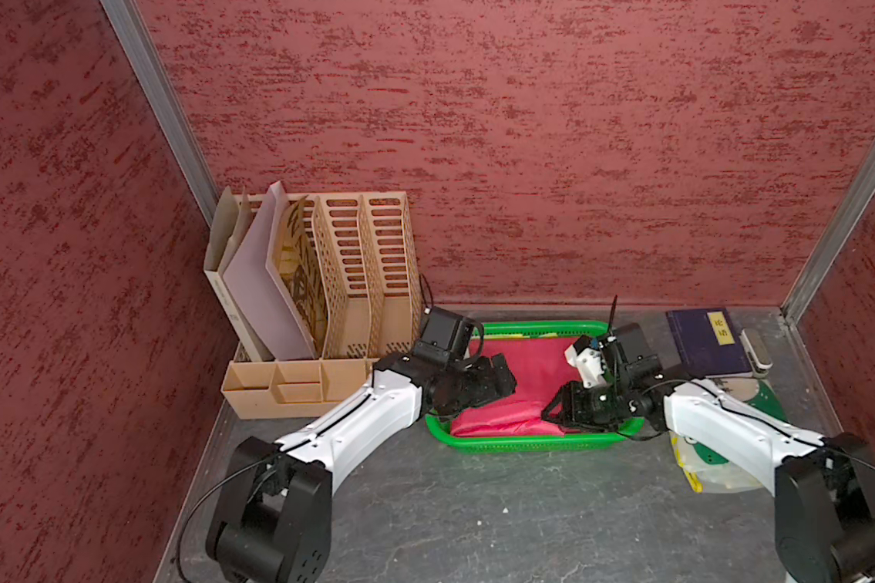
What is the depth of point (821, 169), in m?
1.006
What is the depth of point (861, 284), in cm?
104.8
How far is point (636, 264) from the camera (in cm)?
118.4
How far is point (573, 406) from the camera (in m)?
0.814
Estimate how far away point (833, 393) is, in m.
1.136
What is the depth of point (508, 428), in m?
0.928
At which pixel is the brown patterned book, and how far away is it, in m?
(297, 261), 1.027 m
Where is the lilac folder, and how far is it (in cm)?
(273, 326), 98.8 cm
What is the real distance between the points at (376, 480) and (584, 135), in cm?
69.3
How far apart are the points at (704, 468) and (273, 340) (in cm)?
79.0
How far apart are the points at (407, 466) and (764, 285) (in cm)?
85.4
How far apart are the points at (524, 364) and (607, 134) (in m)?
0.418
